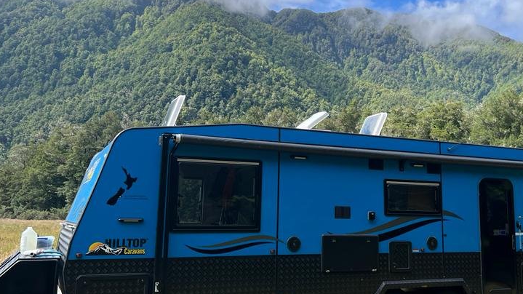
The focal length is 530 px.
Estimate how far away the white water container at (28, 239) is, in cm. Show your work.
Opposite edges: (29, 226), (27, 254)
Actual size ≈ 33.7 cm
Size in the image = √((29 − 27)² + (254 − 226)²) = 28 px
Depth = focal length × actual size ÷ size in the image = 530 × 33.7 ÷ 28 = 637.9 cm
